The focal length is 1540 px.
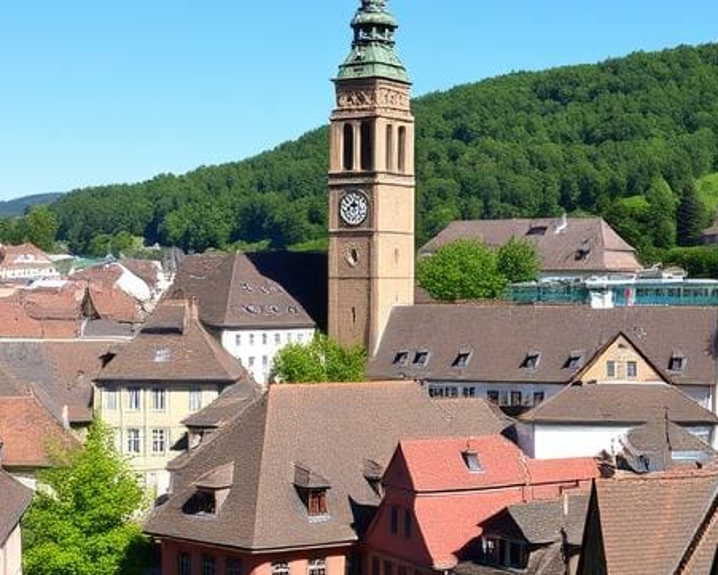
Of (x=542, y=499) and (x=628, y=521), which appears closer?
(x=628, y=521)

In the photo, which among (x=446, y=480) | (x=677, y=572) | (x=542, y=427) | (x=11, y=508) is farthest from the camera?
(x=542, y=427)

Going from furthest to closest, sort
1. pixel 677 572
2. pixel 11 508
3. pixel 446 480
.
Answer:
pixel 446 480
pixel 11 508
pixel 677 572

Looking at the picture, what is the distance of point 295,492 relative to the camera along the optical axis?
53522mm

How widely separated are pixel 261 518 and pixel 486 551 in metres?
8.65

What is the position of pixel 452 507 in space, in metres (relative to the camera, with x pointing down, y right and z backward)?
(7.12, 3.04, -49.65)

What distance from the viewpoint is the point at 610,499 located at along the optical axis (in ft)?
112

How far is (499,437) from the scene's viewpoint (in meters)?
53.6

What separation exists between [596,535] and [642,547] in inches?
59.0

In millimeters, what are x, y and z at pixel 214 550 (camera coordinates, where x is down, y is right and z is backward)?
(9031, -4973, -52731)

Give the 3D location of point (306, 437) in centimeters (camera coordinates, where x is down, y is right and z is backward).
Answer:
(540, -189, -5535)

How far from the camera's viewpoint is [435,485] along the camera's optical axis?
49.7 meters

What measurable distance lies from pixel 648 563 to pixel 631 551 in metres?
0.44

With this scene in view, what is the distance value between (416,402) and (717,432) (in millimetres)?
21228

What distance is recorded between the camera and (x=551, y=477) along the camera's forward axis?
53.3 meters

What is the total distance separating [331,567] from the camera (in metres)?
53.3

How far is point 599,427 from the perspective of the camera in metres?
65.1

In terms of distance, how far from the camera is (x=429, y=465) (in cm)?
5024

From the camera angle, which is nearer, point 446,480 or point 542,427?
point 446,480

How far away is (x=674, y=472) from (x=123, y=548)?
1030 inches

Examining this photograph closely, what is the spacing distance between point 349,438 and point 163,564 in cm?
810

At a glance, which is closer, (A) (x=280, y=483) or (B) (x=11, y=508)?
(B) (x=11, y=508)

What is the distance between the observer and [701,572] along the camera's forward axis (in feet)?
105
